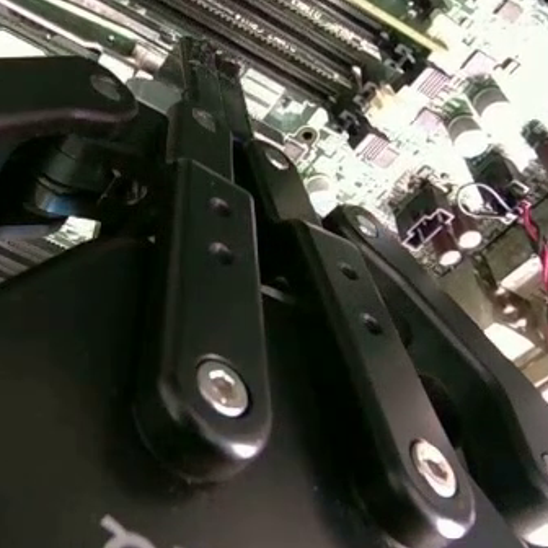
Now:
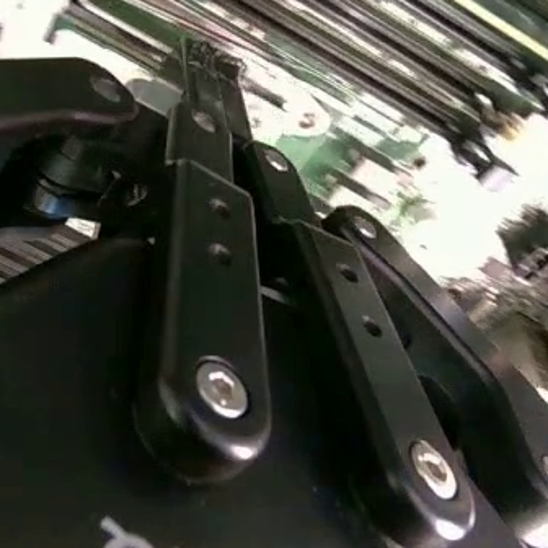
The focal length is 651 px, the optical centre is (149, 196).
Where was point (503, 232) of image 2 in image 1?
[391, 201]
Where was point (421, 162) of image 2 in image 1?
[309, 135]
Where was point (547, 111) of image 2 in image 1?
[413, 81]
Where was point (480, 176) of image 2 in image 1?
[356, 144]
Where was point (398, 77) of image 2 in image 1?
[278, 51]
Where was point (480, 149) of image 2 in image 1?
[356, 118]
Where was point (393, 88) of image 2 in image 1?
[272, 62]
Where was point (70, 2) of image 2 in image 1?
out of view
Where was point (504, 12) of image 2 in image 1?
out of view
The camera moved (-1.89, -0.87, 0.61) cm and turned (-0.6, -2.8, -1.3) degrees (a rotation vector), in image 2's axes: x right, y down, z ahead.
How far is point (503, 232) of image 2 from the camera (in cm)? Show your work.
Match in image 1: (391, 201)
Lens distortion: small
With the camera's turn undone = (391, 201) rotated by (0.6, 2.8, 1.3) degrees = (428, 200)
Parallax in x = 428 − 503 = -75 px
Pixels from centre = 428 − 149 = 279 px
Depth = (focal length × move right − pixels from centre × move ahead) ÷ parallax = (651 × (-1.89) − 279 × 0.61) ÷ (-75) = (-1230.39 − 170.19) ÷ (-75) = -1400.58 ÷ (-75) = 18.7 cm
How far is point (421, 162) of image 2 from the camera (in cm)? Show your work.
Match in image 1: (309, 135)
Lens distortion: small
With the camera's turn undone = (309, 135) rotated by (0.6, 2.8, 1.3) degrees = (345, 131)
Parallax in x = 345 − 421 = -76 px
Pixels from centre = 345 − 149 = 196 px
Depth = (focal length × move right − pixels from centre × move ahead) ÷ parallax = (651 × (-1.89) − 196 × 0.61) ÷ (-76) = (-1230.39 − 119.56) ÷ (-76) = -1349.95 ÷ (-76) = 17.8 cm
